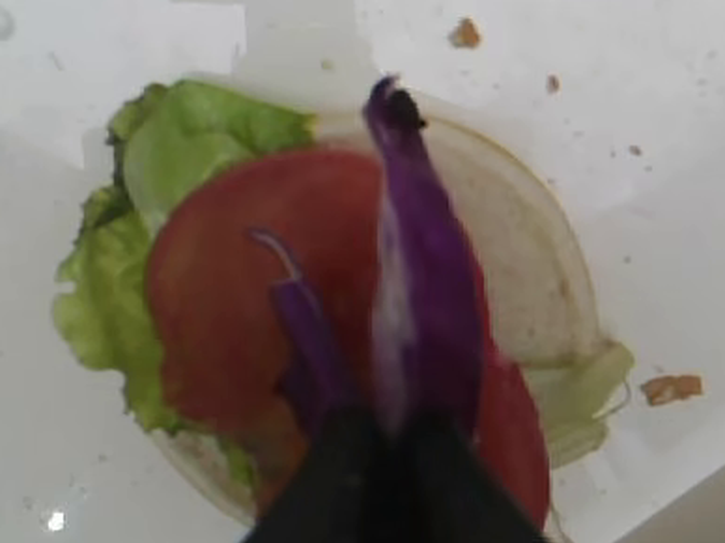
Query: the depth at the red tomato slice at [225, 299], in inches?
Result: 5.9in
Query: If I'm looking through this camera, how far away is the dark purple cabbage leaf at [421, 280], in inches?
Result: 4.7in
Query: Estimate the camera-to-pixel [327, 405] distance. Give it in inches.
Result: 5.5in
